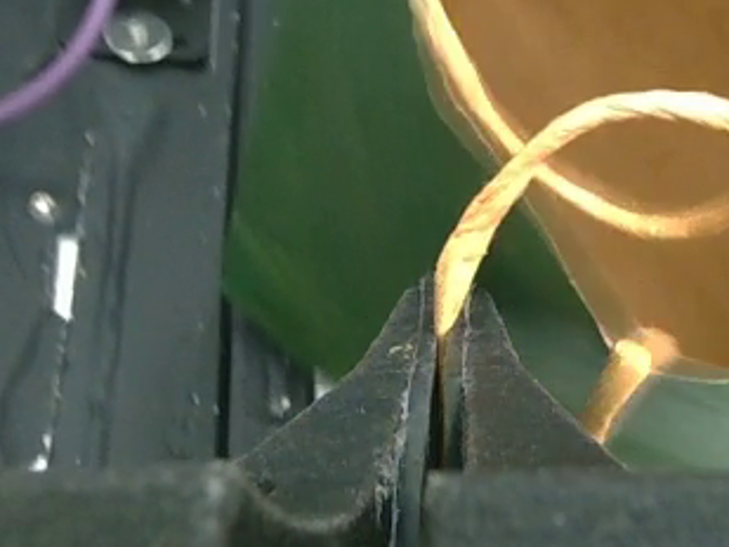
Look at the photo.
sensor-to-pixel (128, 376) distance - 0.38 m
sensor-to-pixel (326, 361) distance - 0.36 m
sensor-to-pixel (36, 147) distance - 0.42 m
